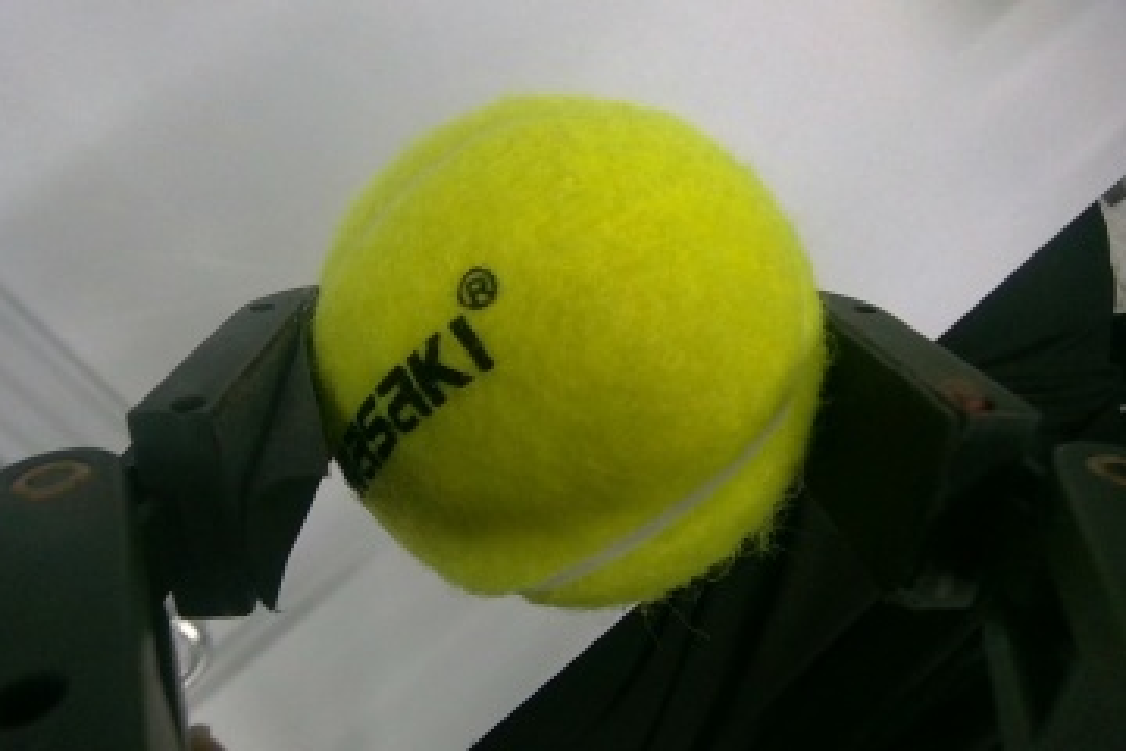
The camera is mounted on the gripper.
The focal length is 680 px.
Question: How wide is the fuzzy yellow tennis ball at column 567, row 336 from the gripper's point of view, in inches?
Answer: 3 in

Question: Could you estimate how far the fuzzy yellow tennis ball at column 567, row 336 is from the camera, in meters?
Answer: 0.08 m

